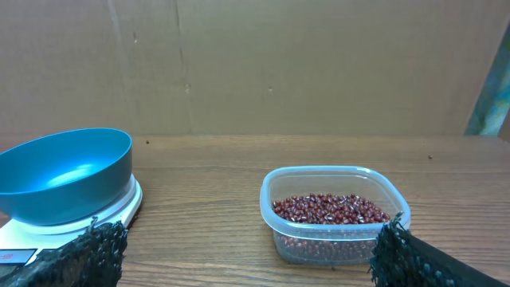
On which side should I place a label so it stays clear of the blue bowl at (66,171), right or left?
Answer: right
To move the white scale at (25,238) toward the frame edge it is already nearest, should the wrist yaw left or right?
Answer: right
